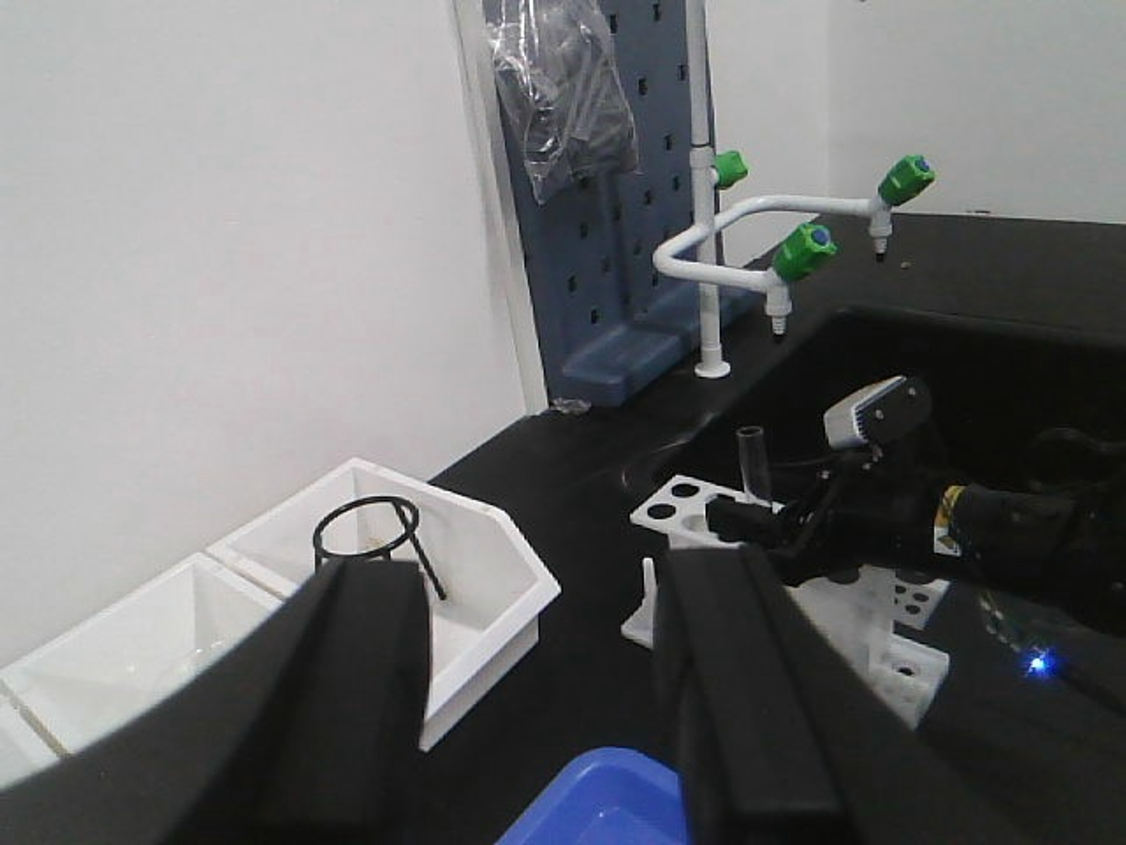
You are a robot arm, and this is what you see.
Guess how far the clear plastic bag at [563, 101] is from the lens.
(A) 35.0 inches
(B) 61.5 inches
A
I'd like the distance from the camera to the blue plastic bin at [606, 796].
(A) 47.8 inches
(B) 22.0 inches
B
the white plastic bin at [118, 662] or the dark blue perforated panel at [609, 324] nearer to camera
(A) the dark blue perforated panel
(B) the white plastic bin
B
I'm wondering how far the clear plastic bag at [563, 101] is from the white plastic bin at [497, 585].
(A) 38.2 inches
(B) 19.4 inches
B
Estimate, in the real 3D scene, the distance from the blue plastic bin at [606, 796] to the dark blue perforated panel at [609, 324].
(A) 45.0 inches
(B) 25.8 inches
B
